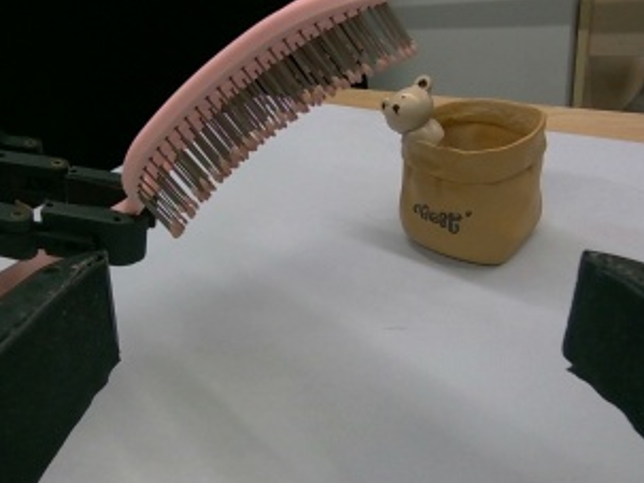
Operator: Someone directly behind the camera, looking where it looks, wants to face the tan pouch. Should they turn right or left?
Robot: Right.
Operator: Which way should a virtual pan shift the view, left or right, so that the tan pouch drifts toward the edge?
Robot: Left.
